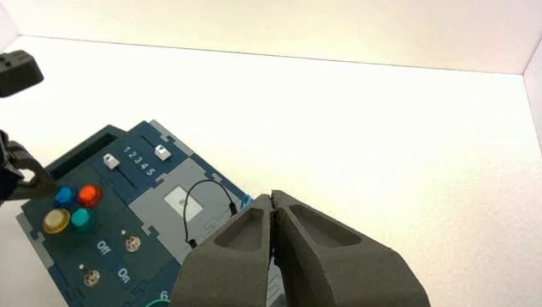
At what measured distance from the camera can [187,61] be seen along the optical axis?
758mm

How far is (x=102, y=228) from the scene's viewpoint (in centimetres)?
42.6

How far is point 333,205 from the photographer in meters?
0.52

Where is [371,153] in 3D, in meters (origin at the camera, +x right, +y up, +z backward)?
(0.153, 0.000, -0.573)

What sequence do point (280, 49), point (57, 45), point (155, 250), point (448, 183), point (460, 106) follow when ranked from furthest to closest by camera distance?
1. point (57, 45)
2. point (280, 49)
3. point (460, 106)
4. point (448, 183)
5. point (155, 250)

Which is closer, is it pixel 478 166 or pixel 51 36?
pixel 478 166

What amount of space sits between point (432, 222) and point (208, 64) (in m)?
0.50

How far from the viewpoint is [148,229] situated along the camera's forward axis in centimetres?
42.2

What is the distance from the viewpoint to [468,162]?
0.55 m

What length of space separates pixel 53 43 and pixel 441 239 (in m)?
0.92

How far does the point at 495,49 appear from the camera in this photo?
0.62 m

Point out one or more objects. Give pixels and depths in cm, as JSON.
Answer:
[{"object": "blue button", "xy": [63, 195], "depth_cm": 45.1}]

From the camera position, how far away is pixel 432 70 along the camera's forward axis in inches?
26.62

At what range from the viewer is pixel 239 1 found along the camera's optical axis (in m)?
0.66

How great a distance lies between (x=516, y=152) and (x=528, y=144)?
0.03m

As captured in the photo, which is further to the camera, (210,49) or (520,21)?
(210,49)

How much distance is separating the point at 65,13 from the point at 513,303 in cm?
95.6

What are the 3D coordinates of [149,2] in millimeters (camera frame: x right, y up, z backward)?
(-247, 307, -714)
